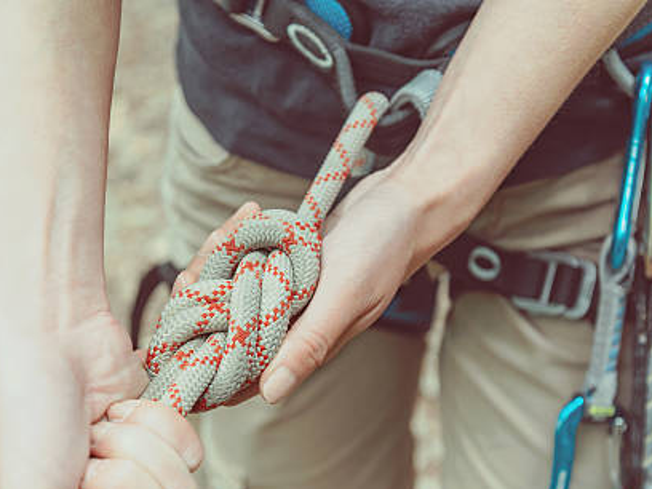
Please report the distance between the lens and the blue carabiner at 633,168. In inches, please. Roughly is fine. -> 31 in
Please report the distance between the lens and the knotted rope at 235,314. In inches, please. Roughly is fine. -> 28 in
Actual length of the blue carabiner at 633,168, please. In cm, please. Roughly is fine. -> 10 cm
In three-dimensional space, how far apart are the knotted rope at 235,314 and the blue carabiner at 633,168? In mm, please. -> 210 mm
